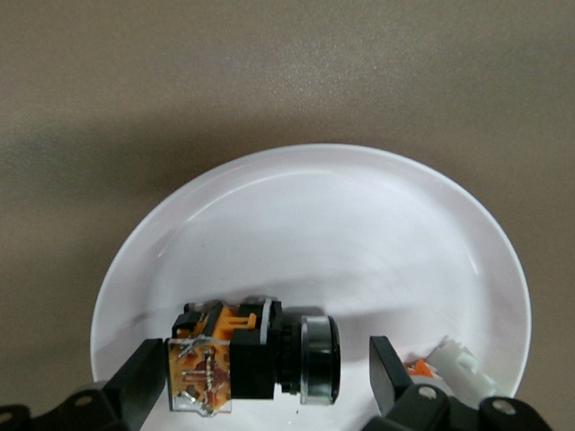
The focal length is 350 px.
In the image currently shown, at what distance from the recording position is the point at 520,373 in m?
0.15

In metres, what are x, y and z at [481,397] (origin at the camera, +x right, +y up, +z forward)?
(0.078, -0.074, 0.140)

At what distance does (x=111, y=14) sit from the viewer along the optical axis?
0.407ft

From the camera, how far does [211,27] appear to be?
5.01 inches

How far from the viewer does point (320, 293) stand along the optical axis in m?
0.16

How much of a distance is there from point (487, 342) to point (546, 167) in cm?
8.4

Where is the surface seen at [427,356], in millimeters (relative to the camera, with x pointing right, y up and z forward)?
(67, -68, 168)

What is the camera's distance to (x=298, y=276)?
154 millimetres

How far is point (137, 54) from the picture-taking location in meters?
0.13

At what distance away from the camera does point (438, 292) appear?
0.524 feet

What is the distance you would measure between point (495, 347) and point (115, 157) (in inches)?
7.34

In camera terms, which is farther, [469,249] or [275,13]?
[469,249]

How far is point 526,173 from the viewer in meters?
0.15

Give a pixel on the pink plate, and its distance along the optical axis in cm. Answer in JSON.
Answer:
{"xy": [360, 215], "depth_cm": 14.7}

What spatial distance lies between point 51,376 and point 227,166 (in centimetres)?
13.5

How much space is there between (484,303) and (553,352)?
60 millimetres
